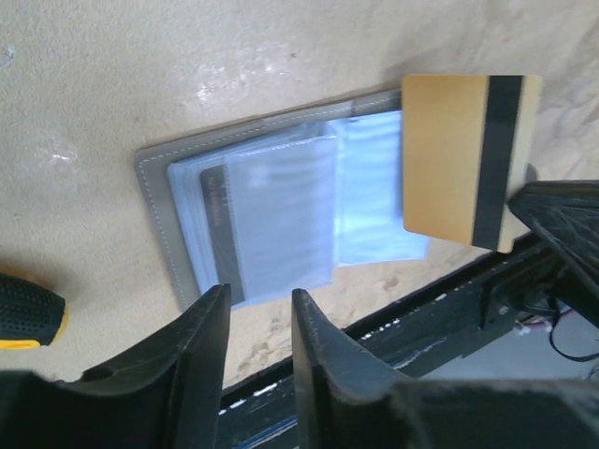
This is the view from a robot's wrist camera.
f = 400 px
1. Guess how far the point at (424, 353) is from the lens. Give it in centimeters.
37.2 cm
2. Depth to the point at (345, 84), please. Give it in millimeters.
186 mm
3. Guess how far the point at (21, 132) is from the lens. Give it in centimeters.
13.8 cm
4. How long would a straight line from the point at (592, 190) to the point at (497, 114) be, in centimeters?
4.7 cm
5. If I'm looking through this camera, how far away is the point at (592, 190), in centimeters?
16.2 cm
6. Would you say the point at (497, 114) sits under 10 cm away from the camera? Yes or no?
no
